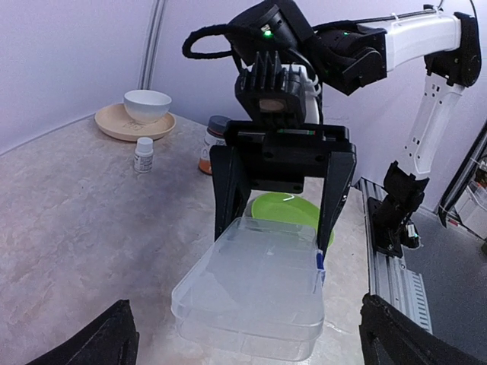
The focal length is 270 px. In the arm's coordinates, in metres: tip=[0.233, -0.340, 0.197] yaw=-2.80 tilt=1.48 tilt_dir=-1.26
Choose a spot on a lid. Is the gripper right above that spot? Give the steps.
Lid: pixel (253, 293)
Where the gripper would land: (246, 318)
Gap right in the picture: about 0.005 m
Gap up in the picture: about 0.016 m
Picture right, in the arm's axes = (cos(yaw), sin(yaw)) = (cos(-2.80), sin(-2.80)) = (-0.942, -0.335)
Picture up, in the arm's axes = (-sin(yaw), cos(yaw)) = (0.335, -0.942)
Move = gap right * picture right + gap up * picture up = 0.005 * (-0.942, -0.335) + 0.016 * (0.335, -0.942) = (0.001, -0.017) m
Target = tip + move = (0.233, -0.340) + (0.001, -0.017) = (0.234, -0.357) m
Distance to move = sqrt(0.001^2 + (-0.017)^2) = 0.017 m
Lined up (within 0.02 m)? 0.017 < 0.02, so yes
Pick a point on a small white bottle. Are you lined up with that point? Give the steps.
Small white bottle: pixel (144, 150)
Where the gripper would land: (246, 318)
Gap right in the picture: about -0.143 m
Gap up in the picture: about 0.361 m
Picture right, in the arm's axes = (cos(yaw), sin(yaw)) = (cos(-2.80), sin(-2.80)) = (-0.942, -0.335)
Picture up, in the arm's axes = (-sin(yaw), cos(yaw)) = (0.335, -0.942)
Move = gap right * picture right + gap up * picture up = -0.143 * (-0.942, -0.335) + 0.361 * (0.335, -0.942) = (0.256, -0.292) m
Target = tip + move = (0.233, -0.340) + (0.256, -0.292) = (0.489, -0.632) m
Distance to move = sqrt(0.256^2 + (-0.292)^2) = 0.388 m
Lined up (within 0.02 m)? 0.388 >= 0.02, so no
